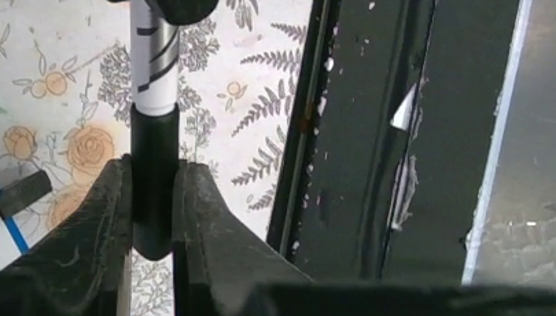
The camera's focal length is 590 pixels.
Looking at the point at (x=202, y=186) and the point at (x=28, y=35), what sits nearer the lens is the point at (x=202, y=186).
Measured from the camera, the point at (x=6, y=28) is 294 mm away.
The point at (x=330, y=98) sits 368 mm from the camera.
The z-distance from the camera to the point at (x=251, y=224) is 370 mm.
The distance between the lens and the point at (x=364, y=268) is 403 mm.
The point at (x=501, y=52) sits 400 mm from the camera.
